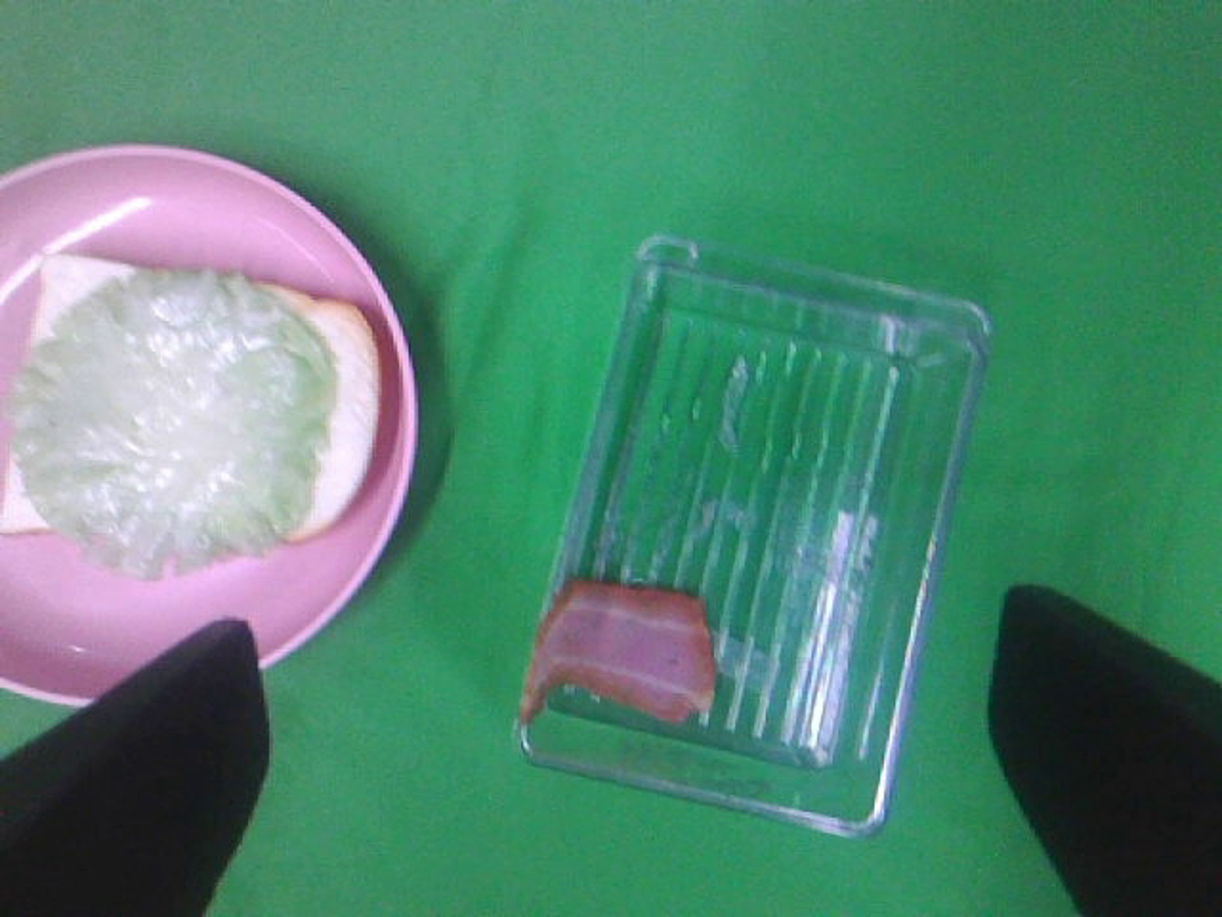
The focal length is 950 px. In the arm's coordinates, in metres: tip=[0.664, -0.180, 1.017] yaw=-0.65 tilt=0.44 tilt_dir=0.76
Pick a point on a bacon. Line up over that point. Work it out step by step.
Bacon: pixel (634, 644)
Going straight down, the gripper lands at: (545, 549)
Offset right in the image ≈ 0.035 m
Offset up in the image ≈ -0.036 m
Image right, in the arm's axes = (cos(yaw), sin(yaw)) = (cos(-0.65), sin(-0.65)) = (0.796, -0.605)
Image up, in the arm's axes = (-sin(yaw), cos(yaw)) = (0.605, 0.796)
Move = offset right * image right + offset up * image up = 0.035 * (0.796, -0.605) + (-0.036) * (0.605, 0.796) = (0.006, -0.050) m
New position = tip + move = (0.664, -0.180) + (0.006, -0.050) = (0.670, -0.230) m
Length of the move = sqrt(0.006^2 + (-0.050)^2) = 0.050 m
Already lined up (within 0.02 m)? 0.050 >= 0.02, so no
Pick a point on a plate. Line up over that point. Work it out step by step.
Plate: pixel (83, 625)
Going straight down, the gripper lands at: (545, 549)
Offset right in the image ≈ -0.174 m
Offset up in the image ≈ -0.028 m
Image right, in the arm's axes = (cos(yaw), sin(yaw)) = (cos(-0.65), sin(-0.65)) = (0.796, -0.605)
Image up, in the arm's axes = (-sin(yaw), cos(yaw)) = (0.605, 0.796)
Move = offset right * image right + offset up * image up = -0.174 * (0.796, -0.605) + (-0.028) * (0.605, 0.796) = (-0.155, 0.083) m
New position = tip + move = (0.664, -0.180) + (-0.155, 0.083) = (0.509, -0.097) m
Length of the move = sqrt((-0.155)^2 + 0.083^2) = 0.176 m
Already lined up (within 0.02 m)? 0.176 >= 0.02, so no
